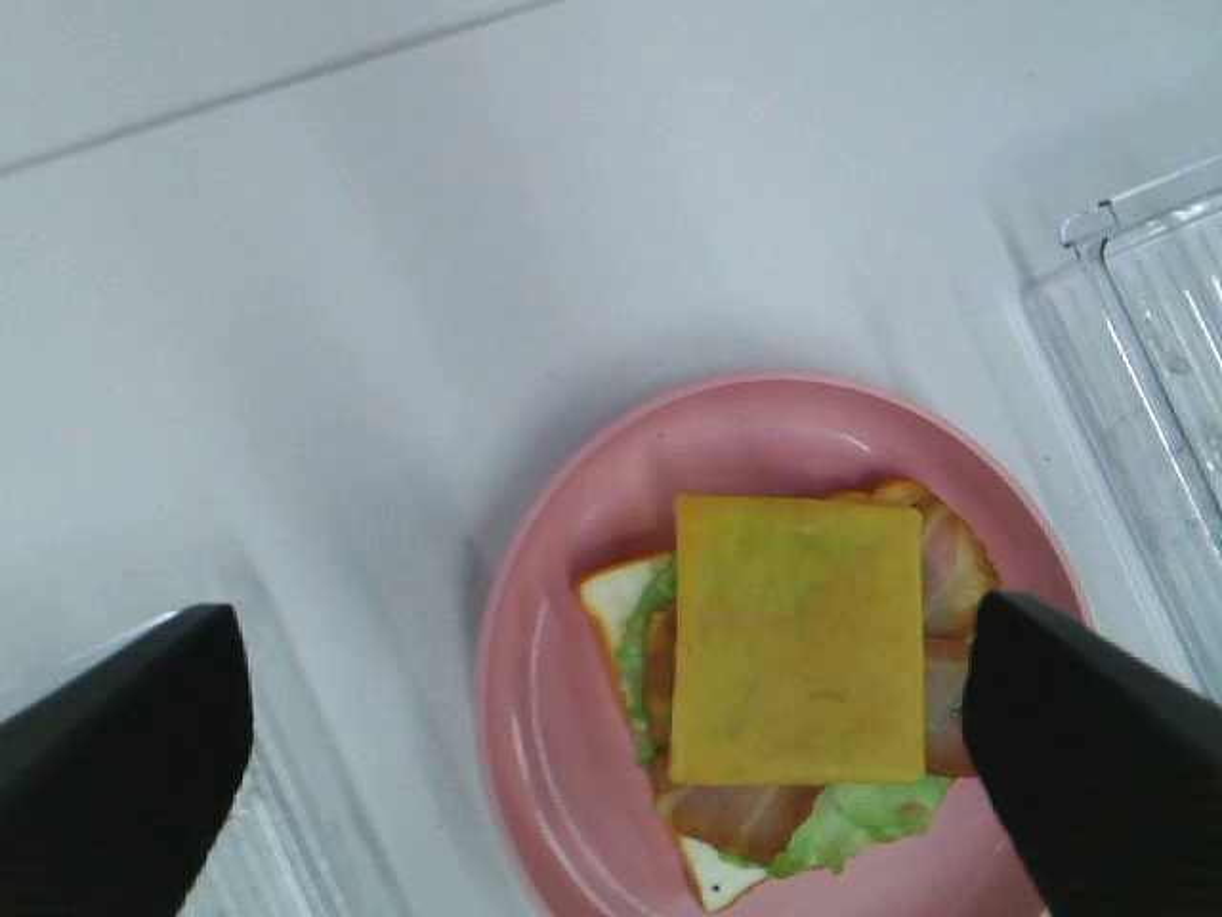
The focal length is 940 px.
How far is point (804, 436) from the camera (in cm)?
33.7
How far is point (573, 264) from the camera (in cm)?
33.8
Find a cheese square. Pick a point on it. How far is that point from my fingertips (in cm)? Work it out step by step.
Where the fingertips would meet: pixel (606, 664), depth ~ 12.1 cm
Cheese square: pixel (799, 654), depth ~ 29.6 cm
Forward = object depth - fingertip depth = 29.6 - 12.1 = 17.5 cm
Right of the fingertips ~ 6.0 cm
Down from the fingertips ~ 4.3 cm
Total distance = sqrt(forward**2 + right**2 + down**2) = sqrt(17.5**2 + 6.0**2 + 4.3**2) = 19.0 cm
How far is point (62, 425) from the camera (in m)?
0.300
